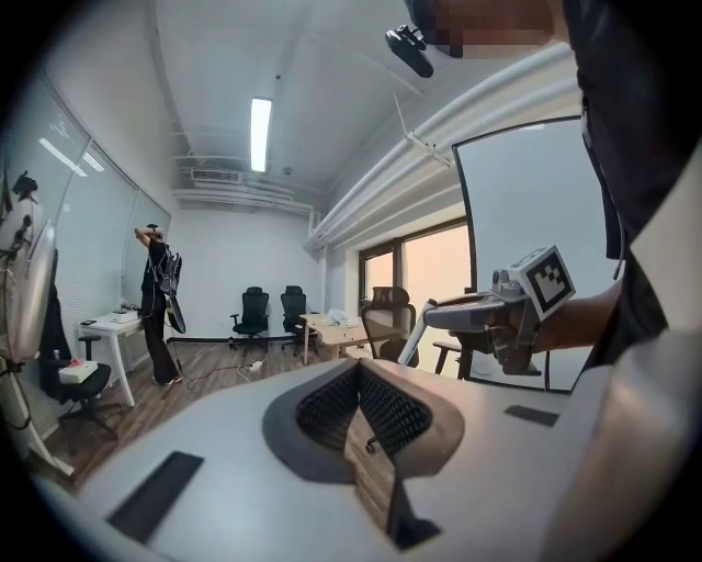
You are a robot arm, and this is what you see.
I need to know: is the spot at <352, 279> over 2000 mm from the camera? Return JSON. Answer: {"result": true}
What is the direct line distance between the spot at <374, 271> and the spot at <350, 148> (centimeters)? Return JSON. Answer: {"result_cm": 195.8}
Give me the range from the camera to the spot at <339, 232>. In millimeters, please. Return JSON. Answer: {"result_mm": 2437}
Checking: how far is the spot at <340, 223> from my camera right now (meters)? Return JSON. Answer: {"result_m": 2.134}
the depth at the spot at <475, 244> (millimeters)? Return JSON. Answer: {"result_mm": 481}
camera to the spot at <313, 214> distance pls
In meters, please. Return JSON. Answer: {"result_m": 3.025}
